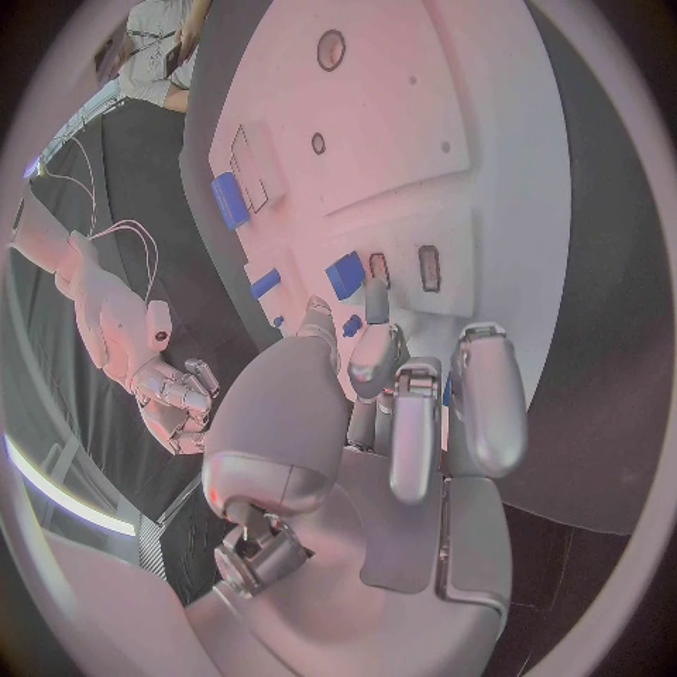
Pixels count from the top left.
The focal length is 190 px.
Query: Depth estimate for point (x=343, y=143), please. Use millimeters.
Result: 94 millimeters.
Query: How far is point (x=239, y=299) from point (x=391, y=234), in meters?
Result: 0.547 meters.
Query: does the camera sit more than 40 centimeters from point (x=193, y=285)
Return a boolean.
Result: True
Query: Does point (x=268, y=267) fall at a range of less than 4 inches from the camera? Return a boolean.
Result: False
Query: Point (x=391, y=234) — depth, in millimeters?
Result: 110 millimeters.
